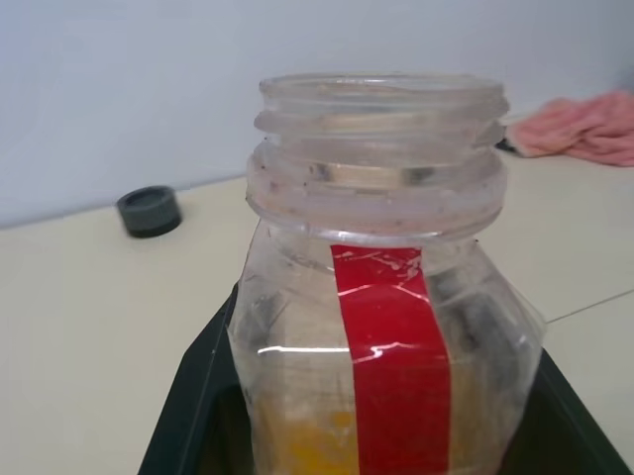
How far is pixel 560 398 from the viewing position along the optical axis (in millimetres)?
63

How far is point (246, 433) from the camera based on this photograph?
6.3 centimetres

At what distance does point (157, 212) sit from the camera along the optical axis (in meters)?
0.41

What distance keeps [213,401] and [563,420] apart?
5.5 centimetres

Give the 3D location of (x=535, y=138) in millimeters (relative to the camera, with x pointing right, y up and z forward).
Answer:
(286, 133, 507)

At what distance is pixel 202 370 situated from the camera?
0.06 metres

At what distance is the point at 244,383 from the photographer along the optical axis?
0.202 ft

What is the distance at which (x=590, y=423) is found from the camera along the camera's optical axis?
0.197ft

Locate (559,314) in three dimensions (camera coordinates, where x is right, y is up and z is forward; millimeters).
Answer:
(171, -53, 273)

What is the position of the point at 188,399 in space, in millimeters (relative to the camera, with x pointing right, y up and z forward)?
(-20, -25, 60)

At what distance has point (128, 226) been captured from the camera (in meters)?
0.42

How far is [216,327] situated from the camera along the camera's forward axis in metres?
0.07

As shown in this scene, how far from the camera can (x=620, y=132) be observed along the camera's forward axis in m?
0.47

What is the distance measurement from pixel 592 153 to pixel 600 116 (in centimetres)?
4.6
